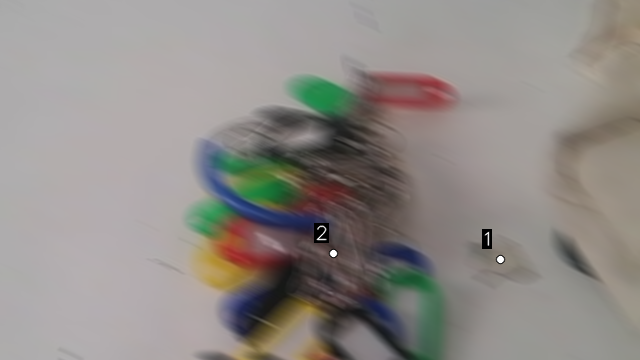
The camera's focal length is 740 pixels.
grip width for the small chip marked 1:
21 millimetres
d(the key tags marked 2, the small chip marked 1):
70 millimetres
